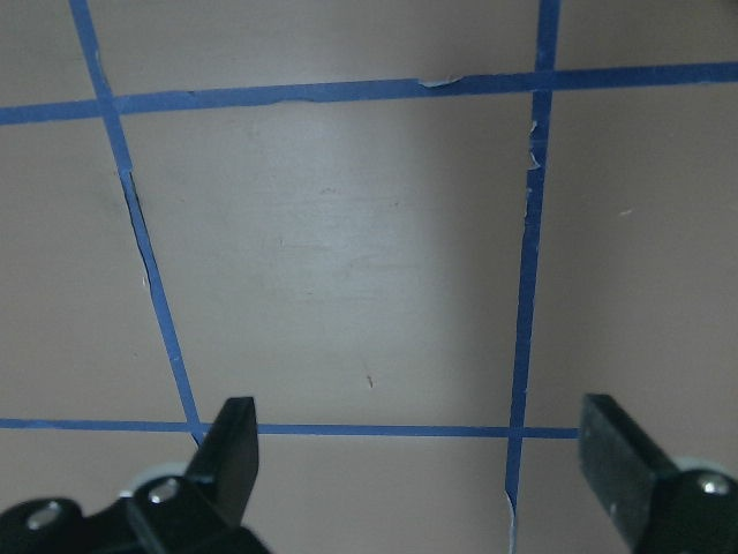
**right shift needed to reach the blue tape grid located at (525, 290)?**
Yep

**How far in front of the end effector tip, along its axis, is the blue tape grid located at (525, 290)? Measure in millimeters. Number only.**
176

